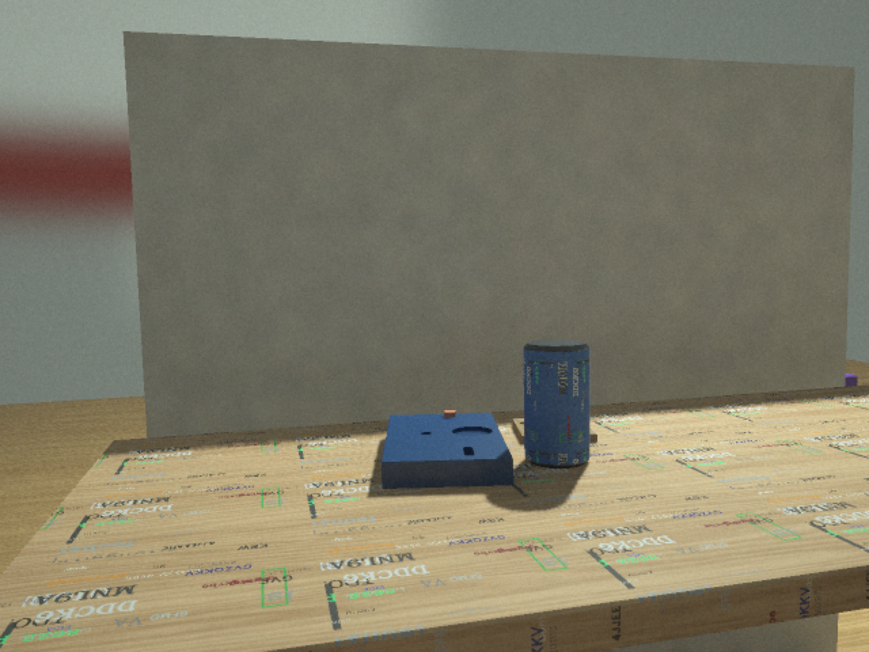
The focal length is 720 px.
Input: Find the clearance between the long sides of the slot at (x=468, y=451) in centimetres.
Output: Roughly 1.0 cm.
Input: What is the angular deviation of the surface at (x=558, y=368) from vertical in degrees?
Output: Roughly 0 deg.
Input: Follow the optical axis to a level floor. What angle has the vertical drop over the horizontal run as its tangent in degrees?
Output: Roughly 5 deg.
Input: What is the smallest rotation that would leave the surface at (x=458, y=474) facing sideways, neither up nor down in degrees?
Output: Roughly 0 deg.
